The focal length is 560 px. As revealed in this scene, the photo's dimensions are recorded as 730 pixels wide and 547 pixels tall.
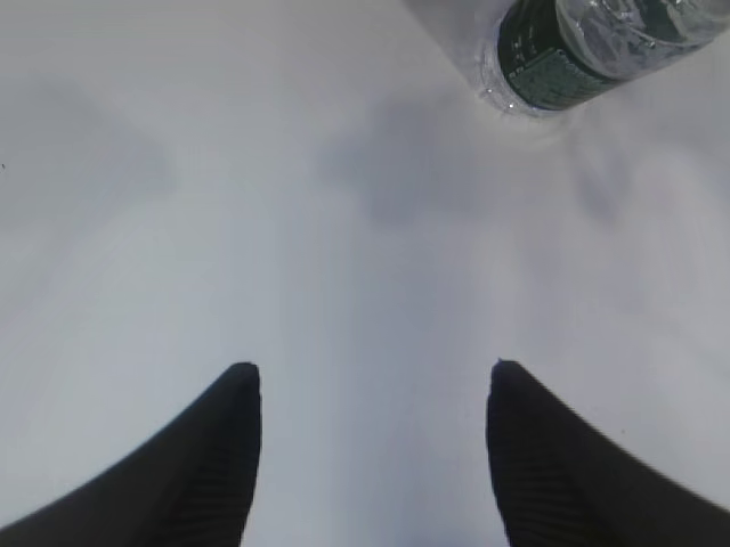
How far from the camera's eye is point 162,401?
28.1 centimetres

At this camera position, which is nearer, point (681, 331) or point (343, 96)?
point (343, 96)

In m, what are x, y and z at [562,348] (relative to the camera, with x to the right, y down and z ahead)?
(0.114, 0.054, 0.326)

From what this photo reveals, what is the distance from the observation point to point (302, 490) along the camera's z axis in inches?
11.62

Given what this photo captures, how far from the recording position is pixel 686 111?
0.342 metres

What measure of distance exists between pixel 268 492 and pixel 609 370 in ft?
0.674

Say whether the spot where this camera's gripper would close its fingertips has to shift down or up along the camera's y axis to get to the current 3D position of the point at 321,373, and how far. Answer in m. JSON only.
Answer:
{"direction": "down", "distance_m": 0.027}

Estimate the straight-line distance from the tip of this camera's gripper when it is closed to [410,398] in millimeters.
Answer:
193

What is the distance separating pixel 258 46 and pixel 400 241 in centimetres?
12.6

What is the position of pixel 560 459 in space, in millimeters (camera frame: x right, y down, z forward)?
(28, 30, 82)

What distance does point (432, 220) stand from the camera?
1.016ft

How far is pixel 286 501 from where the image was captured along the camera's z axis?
0.294 m

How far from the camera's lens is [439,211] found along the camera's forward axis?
310 mm

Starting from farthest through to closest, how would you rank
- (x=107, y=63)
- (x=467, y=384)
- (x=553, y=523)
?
(x=467, y=384), (x=107, y=63), (x=553, y=523)

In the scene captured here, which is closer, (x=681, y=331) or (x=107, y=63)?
(x=107, y=63)

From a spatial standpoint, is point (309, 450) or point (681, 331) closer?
point (309, 450)

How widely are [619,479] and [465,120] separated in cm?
26.1

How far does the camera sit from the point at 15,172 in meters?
0.268

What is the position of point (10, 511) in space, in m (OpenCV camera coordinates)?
(-0.168, 0.121, 0.267)

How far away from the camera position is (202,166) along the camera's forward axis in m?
0.285

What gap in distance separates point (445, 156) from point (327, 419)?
0.513ft

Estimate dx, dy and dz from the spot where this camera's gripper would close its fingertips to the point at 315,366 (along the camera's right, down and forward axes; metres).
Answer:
(-0.029, 0.023, 0.177)

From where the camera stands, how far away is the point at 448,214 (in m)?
0.311

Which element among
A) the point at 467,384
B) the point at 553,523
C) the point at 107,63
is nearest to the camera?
the point at 553,523

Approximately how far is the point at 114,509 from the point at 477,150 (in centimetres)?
27.8

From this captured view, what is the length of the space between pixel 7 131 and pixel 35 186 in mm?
28

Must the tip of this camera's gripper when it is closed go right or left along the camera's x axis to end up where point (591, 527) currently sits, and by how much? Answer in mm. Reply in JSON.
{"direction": "right", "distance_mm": 26}
